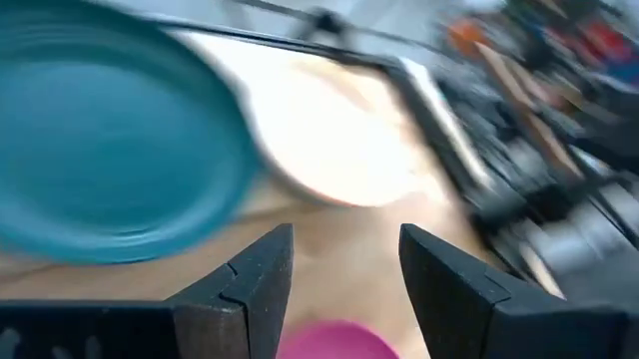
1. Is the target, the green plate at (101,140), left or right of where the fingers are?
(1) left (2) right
(1)
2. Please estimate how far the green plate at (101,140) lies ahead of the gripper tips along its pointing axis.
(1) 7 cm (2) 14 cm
(2)
